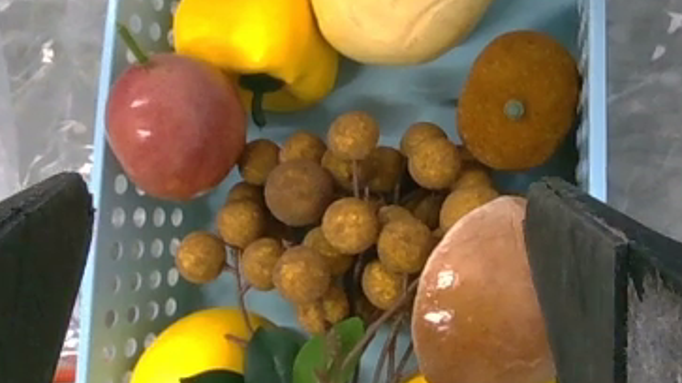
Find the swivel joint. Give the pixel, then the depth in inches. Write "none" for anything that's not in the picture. none
